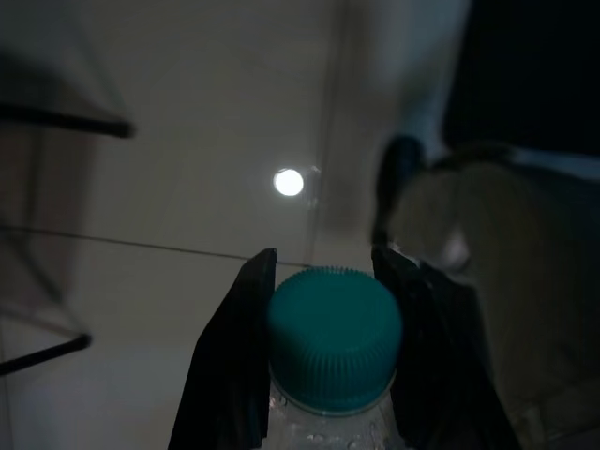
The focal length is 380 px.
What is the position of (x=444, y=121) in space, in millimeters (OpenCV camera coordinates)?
(205, -147, 554)

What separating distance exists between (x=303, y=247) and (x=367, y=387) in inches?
21.52

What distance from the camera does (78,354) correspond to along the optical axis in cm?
71.2

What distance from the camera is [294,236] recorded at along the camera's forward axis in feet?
2.012

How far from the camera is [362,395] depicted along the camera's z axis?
6.8 centimetres

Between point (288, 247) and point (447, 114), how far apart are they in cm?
31.2

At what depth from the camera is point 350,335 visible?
68 mm

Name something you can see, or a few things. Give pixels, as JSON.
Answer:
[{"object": "clear bottle", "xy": [328, 412]}]

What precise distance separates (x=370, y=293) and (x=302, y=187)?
1.730 ft

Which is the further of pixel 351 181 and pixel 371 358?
pixel 351 181

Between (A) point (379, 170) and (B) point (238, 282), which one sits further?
(A) point (379, 170)

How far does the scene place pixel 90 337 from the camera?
702 millimetres

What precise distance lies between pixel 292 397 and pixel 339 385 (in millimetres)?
12

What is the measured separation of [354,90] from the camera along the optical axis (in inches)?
22.14

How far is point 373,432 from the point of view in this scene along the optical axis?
8.4 cm

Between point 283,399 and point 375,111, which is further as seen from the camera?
point 375,111

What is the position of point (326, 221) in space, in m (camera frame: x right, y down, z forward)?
(0.036, -0.001, 0.600)

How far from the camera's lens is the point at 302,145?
58.7 cm
